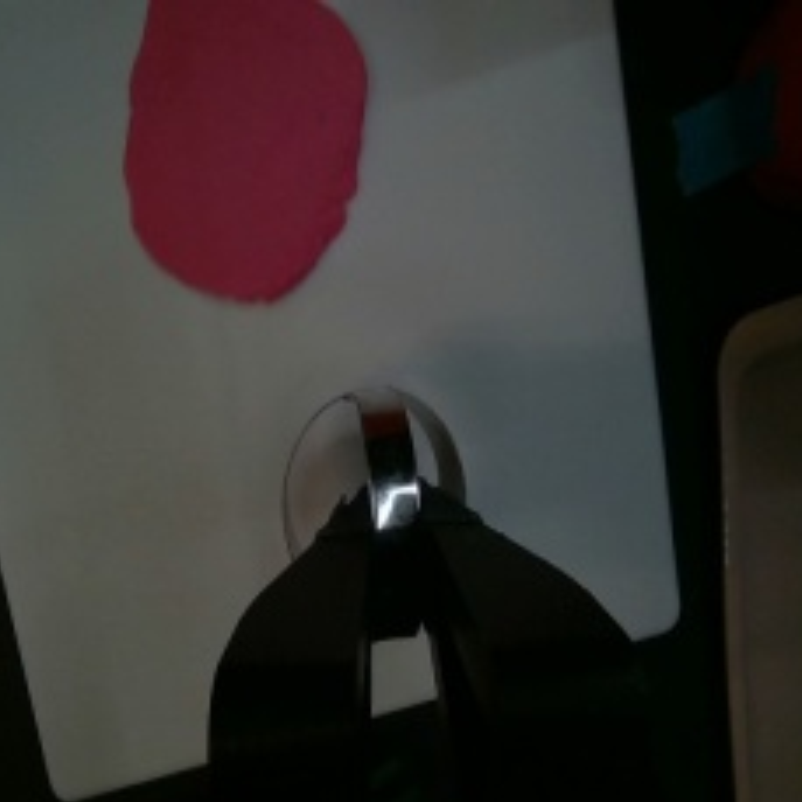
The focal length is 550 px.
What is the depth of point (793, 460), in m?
0.234
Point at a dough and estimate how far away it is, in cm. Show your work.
Position in the image: (250, 141)
Opposite edges: (126, 138), (360, 158)
Size in pixels = √((360 − 126)² + (158 − 138)²) = 235 px
Physical size ≈ 8.9 cm
Depth = focal length × physical size ÷ size in pixels = 550 × 8.9 ÷ 235 = 20.8 cm
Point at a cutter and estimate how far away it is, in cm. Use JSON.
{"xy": [383, 471], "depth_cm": 11.0}
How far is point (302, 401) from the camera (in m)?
0.221
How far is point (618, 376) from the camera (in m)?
0.225
